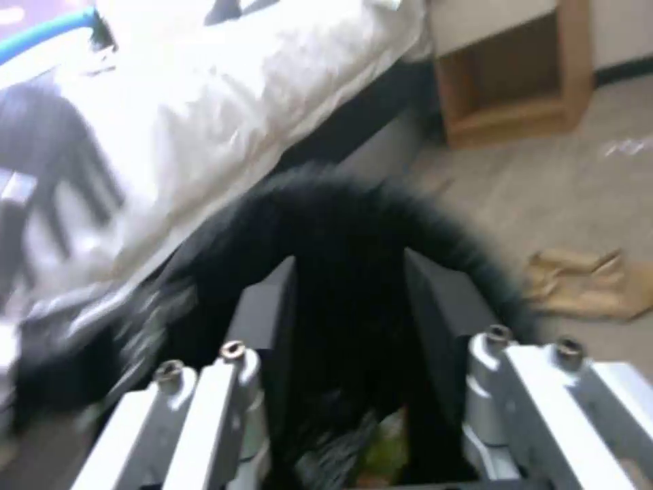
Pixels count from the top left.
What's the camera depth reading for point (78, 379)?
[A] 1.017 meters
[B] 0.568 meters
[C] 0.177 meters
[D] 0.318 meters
[C] 0.177 meters
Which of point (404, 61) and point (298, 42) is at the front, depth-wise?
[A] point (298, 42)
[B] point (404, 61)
[A] point (298, 42)
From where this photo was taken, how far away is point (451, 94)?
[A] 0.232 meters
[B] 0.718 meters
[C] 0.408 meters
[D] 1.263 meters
[D] 1.263 meters
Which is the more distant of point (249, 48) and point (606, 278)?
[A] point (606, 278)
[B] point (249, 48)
[B] point (249, 48)
